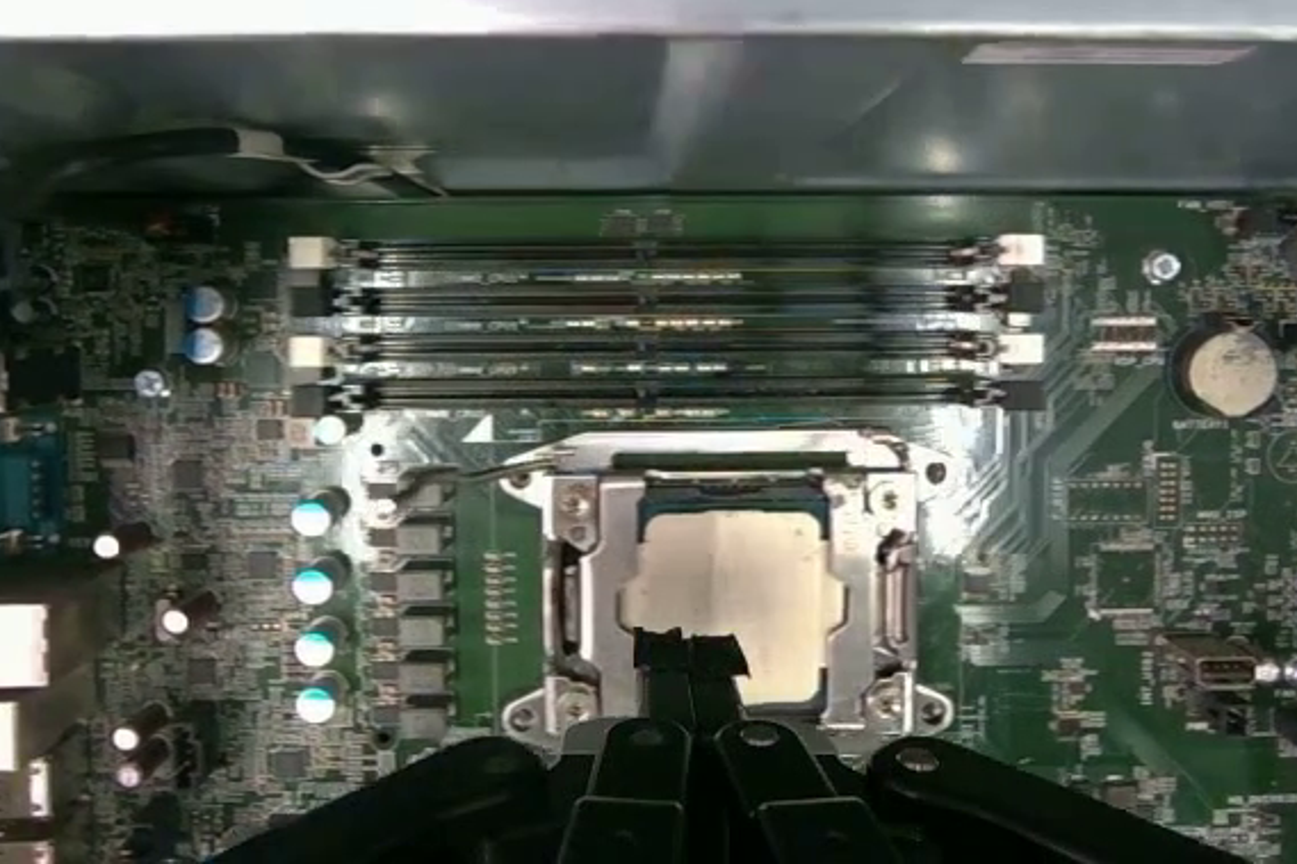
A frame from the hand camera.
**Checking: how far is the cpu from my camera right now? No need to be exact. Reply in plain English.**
The camera is separated from the cpu by 20 cm.

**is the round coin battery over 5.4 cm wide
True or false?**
False

